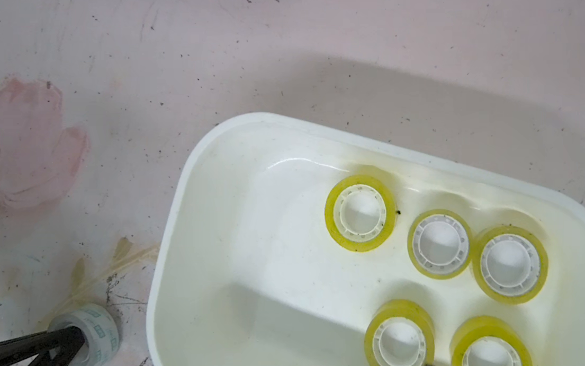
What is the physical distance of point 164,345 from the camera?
0.765ft

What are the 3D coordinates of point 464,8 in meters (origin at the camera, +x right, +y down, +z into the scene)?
(0.122, -0.116, 0.234)

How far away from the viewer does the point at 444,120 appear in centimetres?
23.5

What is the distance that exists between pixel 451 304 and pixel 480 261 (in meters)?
0.04

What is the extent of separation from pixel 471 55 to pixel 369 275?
162 millimetres

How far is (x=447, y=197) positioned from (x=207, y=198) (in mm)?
159

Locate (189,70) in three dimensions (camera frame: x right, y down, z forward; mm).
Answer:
(-77, -84, 311)

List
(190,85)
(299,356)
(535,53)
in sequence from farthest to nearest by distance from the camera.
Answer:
(190,85) → (299,356) → (535,53)

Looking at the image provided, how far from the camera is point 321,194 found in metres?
0.26

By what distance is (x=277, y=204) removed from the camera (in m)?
0.28

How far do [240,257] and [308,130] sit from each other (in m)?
0.12

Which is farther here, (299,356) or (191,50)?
(191,50)

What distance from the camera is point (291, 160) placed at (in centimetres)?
27.4

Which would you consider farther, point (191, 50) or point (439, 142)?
point (191, 50)

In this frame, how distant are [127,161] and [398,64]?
0.23 metres

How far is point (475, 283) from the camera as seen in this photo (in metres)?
0.22

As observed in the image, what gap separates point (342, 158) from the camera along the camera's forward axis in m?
0.25

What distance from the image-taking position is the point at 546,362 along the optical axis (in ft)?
0.65

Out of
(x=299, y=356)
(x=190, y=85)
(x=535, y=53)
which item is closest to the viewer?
(x=535, y=53)

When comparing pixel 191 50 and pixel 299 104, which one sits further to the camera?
pixel 191 50

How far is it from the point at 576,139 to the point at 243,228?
244mm

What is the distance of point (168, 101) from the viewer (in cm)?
31.6

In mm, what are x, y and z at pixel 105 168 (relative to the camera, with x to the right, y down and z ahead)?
(-147, -11, 334)
